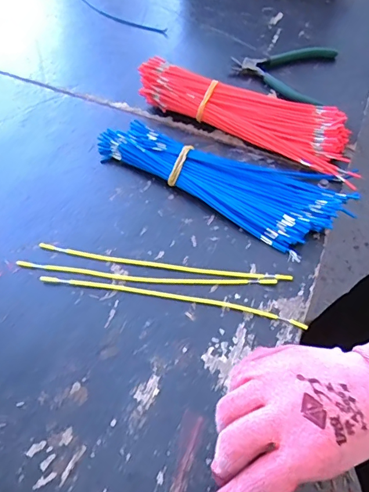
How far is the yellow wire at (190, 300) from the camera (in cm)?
37.3
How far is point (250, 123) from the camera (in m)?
0.484
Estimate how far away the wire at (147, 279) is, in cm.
38.5
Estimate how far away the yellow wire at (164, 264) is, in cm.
39.6
